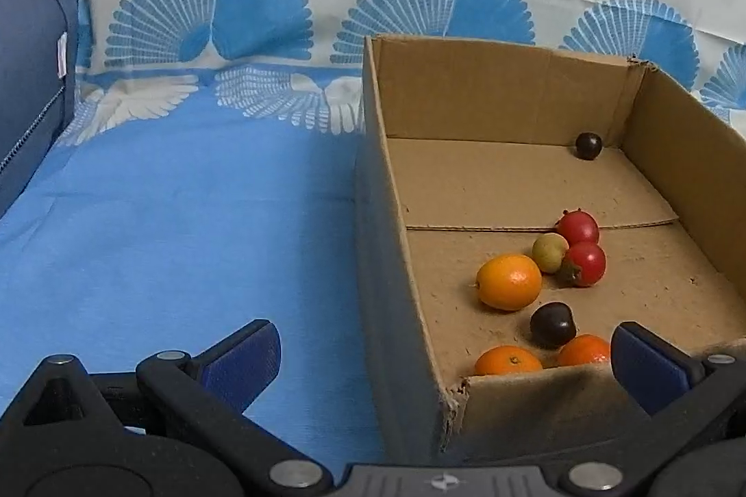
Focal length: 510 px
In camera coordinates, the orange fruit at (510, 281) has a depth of 31.6 centimetres.
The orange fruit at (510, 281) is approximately 4.2 centimetres in width.
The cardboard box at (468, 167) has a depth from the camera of 46.6 centimetres.
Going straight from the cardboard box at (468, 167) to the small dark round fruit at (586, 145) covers 12.8 centimetres.
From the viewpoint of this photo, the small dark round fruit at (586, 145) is 50.0 centimetres away.
